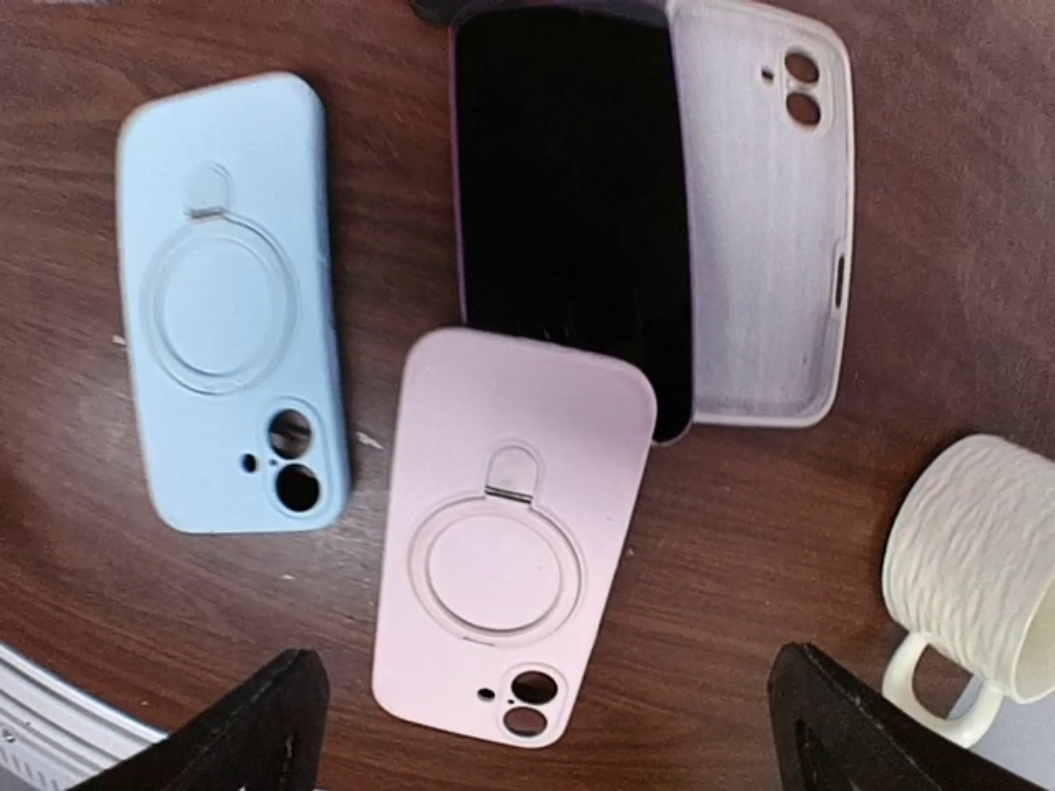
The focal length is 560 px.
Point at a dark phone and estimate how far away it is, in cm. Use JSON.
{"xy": [569, 215], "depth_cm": 16.2}
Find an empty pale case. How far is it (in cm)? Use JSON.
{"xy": [768, 215], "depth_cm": 17.6}
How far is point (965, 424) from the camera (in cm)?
20.6
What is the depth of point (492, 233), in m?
0.165
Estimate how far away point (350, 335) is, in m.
0.174
